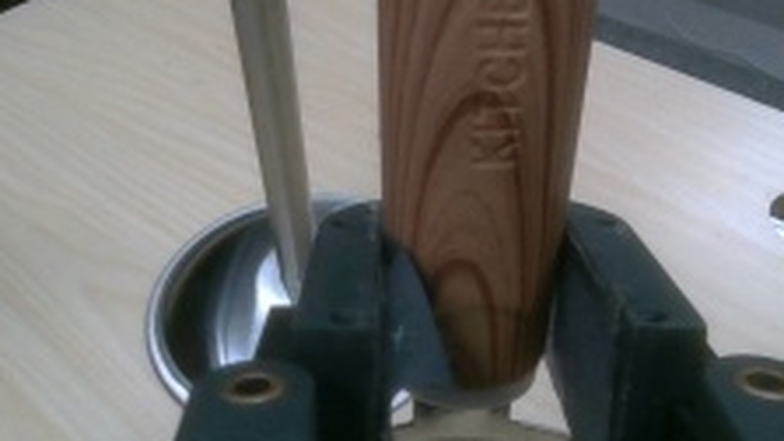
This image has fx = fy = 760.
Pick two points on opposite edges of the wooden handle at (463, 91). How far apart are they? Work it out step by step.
Physical size ≈ 2.2 cm
Edges: (383, 91), (582, 91)
Size in the image = 582 - 383 = 199 px
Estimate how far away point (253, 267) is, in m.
0.373
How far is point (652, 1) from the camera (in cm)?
181.2
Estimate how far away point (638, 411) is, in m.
0.076
